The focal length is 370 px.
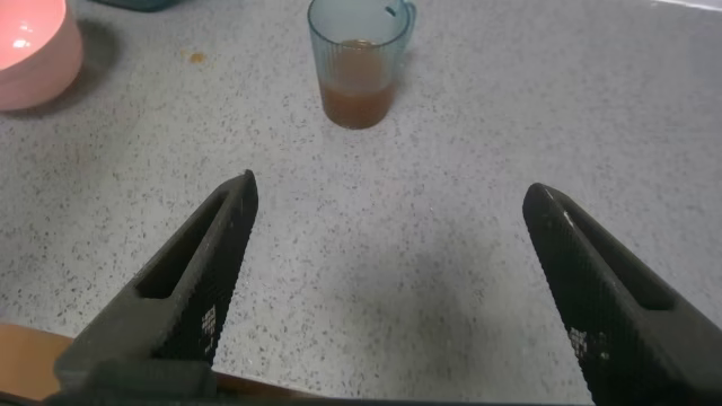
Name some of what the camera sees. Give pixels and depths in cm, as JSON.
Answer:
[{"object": "cup", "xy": [360, 62], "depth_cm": 29.6}]

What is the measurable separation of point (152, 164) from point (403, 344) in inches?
11.28

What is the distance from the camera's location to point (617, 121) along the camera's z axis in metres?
0.398

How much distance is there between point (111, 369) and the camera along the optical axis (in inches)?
2.43

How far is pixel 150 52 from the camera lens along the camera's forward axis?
1.390 feet

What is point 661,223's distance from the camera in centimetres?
34.2

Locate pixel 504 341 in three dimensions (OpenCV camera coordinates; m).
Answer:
(0.116, 0.107, 0.289)

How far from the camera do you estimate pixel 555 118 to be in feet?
1.298

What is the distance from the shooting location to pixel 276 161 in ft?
1.180

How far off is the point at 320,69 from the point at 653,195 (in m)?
0.343

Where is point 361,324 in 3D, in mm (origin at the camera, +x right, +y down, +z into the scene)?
(3, 94, 292)

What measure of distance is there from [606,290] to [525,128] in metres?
0.346

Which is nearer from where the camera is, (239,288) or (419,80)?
(239,288)

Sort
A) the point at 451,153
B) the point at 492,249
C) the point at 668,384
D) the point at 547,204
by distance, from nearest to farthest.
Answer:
1. the point at 668,384
2. the point at 547,204
3. the point at 492,249
4. the point at 451,153

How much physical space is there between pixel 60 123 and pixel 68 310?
0.203 metres

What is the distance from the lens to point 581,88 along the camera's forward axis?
418 mm

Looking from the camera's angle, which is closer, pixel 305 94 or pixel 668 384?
pixel 668 384

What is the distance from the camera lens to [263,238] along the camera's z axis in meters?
0.323
